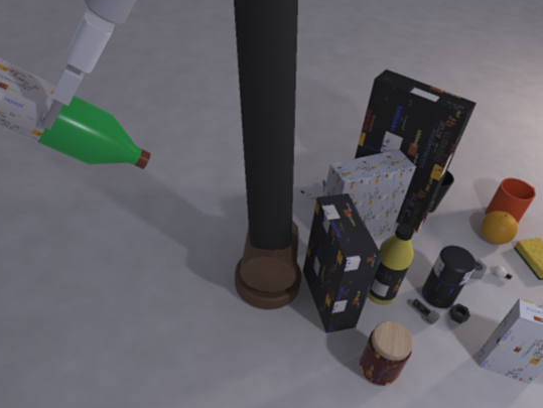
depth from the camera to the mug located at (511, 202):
1.052 m
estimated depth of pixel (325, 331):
0.857 m
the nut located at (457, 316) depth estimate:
0.886 m
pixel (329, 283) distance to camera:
0.804 m
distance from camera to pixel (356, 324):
0.863 m
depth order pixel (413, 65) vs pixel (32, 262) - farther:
Pixel (413, 65)
